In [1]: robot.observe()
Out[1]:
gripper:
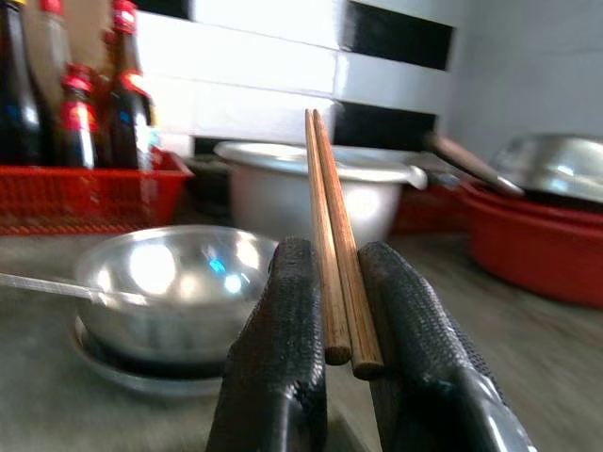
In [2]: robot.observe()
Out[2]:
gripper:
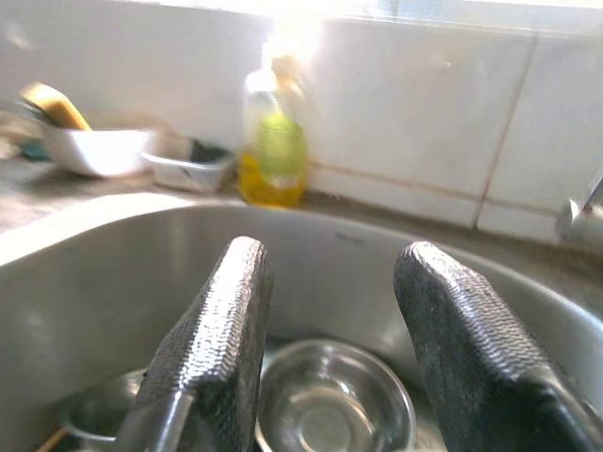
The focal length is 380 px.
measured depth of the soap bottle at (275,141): 374 mm
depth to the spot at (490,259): 361 mm
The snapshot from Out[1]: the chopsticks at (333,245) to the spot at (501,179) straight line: 352 mm
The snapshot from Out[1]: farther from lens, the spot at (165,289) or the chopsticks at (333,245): the spot at (165,289)
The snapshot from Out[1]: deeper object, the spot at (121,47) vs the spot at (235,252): the spot at (121,47)
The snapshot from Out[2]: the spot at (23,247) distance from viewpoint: 287 mm
